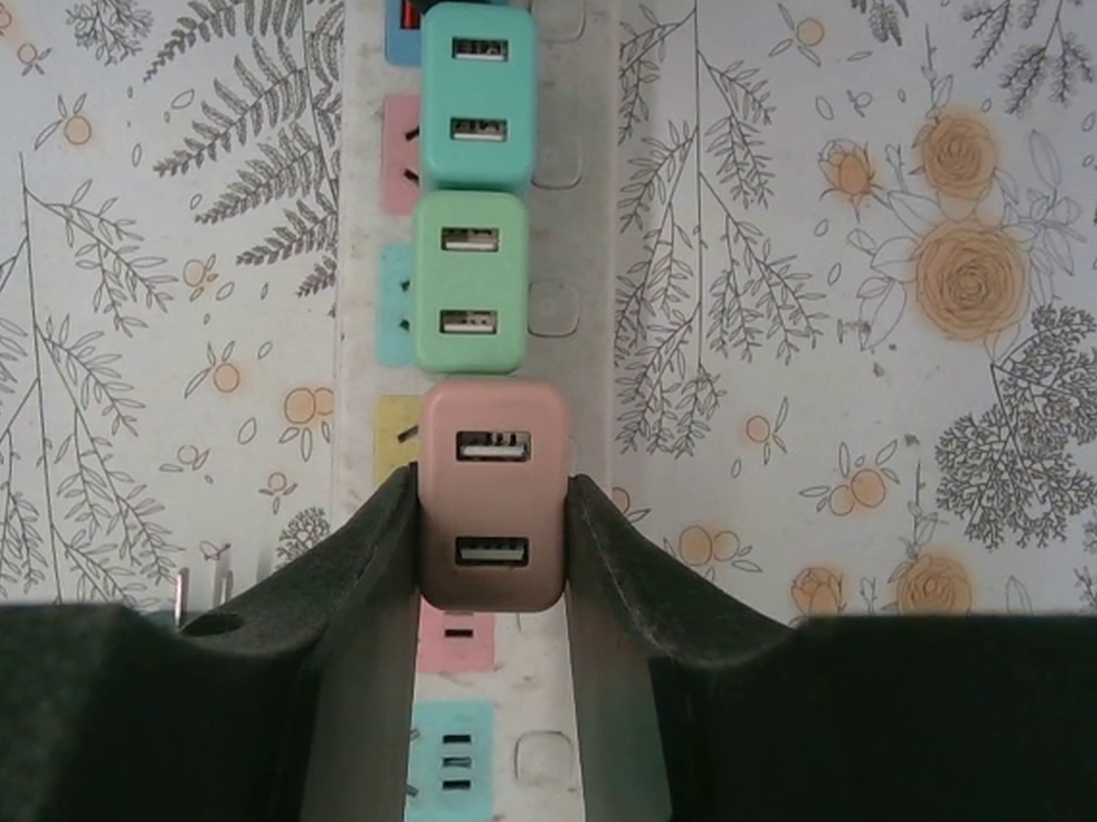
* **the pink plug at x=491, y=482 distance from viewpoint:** 12.8 centimetres.
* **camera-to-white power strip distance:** 21.0 centimetres.
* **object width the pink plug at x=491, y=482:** 2.5 centimetres.
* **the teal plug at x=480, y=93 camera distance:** 16.5 centimetres.
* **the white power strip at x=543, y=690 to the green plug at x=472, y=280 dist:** 11.8 centimetres.
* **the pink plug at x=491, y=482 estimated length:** 4.0 centimetres.
